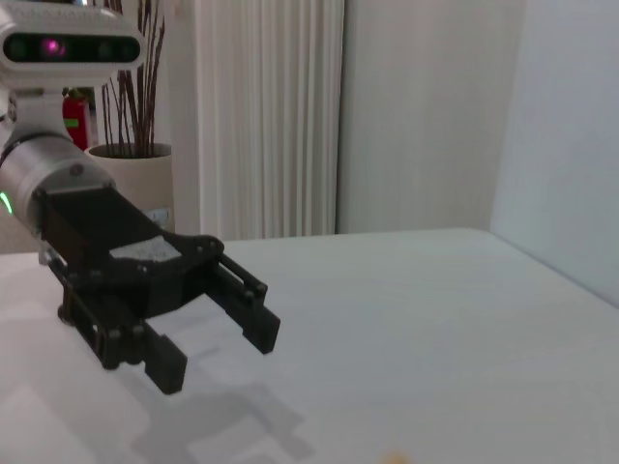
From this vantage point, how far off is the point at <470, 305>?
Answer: 539 mm
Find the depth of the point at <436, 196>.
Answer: 1273 mm
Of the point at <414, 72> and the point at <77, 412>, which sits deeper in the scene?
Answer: The point at <414, 72>
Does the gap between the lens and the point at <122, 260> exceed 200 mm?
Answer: Yes
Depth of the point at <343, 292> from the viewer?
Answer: 557 mm
